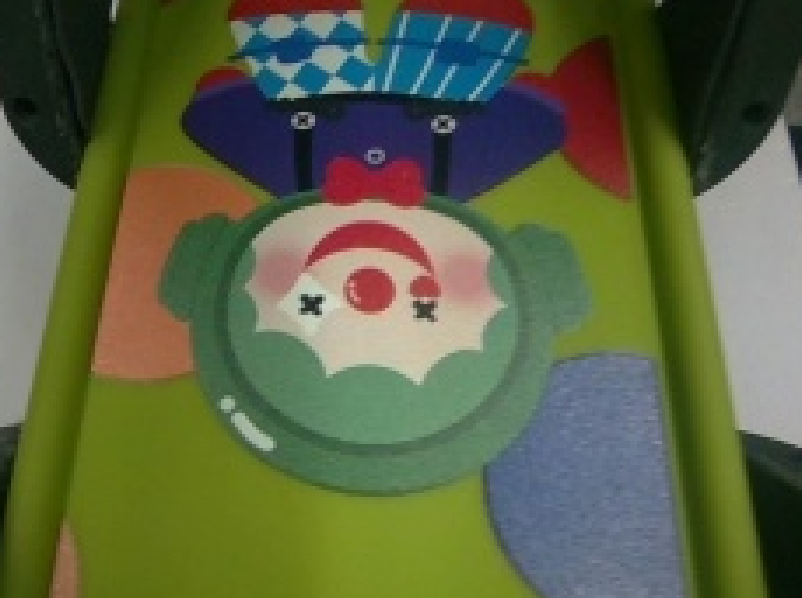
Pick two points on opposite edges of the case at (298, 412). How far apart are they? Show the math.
Real span: about 7.0 cm
Edges: (29, 412), (730, 412)
Span in pixels = 730 - 29 = 701 px
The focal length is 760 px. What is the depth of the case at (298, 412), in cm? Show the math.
Distance from the camera = focal length * real span / span in pixels = 760 * 7.0 / 701 = 7.6 cm
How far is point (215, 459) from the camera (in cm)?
7.6
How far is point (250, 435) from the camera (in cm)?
7.7
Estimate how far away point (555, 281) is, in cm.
8.2
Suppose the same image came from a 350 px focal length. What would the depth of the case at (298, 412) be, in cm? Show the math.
Distance from the camera = focal length * real span / span in pixels = 350 * 7.0 / 701 = 3.5 cm
